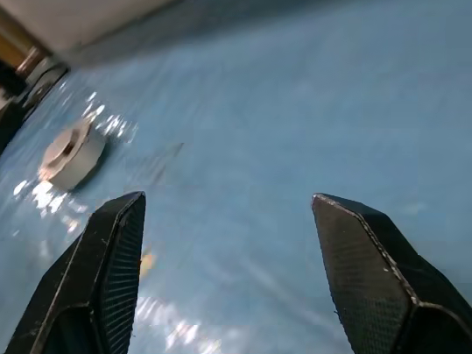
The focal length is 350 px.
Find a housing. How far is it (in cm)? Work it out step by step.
Location: (74, 156)
Endpoints: (49, 182), (94, 131)
Span in pixels = sqrt((94 - 49)^2 + (182 - 131)^2) = 68 px
True span ≈ 8.1 cm
Depth = focal length * true span / span in pixels = 350 * 8.1 / 68 = 41.7 cm
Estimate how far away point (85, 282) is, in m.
0.06
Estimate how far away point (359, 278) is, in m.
0.07
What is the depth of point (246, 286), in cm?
18.7
